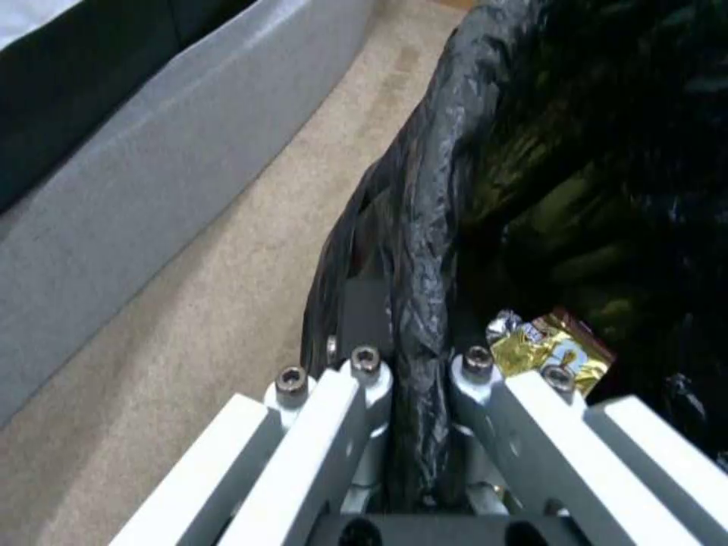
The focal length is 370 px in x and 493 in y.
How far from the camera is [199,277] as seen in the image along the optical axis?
0.519 m

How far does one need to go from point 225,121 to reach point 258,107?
0.206ft

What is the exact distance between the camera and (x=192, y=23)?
0.443m

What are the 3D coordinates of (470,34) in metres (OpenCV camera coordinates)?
(0.036, -0.060, 0.124)

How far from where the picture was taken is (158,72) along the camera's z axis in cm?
42.5

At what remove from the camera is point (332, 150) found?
66.3cm

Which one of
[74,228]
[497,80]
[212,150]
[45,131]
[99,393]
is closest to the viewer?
[497,80]

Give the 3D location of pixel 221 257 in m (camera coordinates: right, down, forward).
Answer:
(-0.208, -0.016, 0.538)

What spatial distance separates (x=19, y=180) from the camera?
0.319 m

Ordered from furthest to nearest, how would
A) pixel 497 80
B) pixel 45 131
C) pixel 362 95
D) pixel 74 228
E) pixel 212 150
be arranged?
1. pixel 362 95
2. pixel 212 150
3. pixel 74 228
4. pixel 45 131
5. pixel 497 80

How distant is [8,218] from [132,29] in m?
0.174

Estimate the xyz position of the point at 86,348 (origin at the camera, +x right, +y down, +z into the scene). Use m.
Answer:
(-0.345, 0.071, 0.456)

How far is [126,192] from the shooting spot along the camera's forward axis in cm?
42.0

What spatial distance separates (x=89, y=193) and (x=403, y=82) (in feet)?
1.939

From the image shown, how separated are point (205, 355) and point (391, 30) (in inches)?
27.78

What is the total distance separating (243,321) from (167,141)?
19.0cm

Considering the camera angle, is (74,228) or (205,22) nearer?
(74,228)

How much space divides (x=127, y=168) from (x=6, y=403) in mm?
229

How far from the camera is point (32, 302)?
1.233ft

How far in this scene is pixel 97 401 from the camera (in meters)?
0.430

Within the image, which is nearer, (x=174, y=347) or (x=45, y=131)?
(x=45, y=131)

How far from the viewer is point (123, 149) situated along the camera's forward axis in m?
0.396

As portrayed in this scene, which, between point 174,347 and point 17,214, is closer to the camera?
point 17,214
